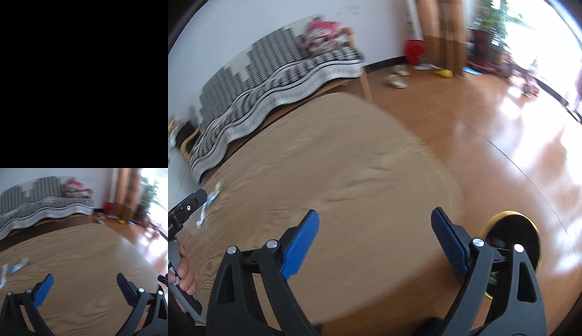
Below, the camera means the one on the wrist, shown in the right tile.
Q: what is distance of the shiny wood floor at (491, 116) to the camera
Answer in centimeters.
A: 89.4 cm
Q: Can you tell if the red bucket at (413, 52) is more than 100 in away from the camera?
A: No
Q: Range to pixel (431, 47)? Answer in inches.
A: 53.8 in
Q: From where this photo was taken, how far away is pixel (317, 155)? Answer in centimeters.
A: 28.1 cm
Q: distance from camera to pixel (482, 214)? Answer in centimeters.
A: 54.7 cm
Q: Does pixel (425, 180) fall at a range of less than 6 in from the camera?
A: No
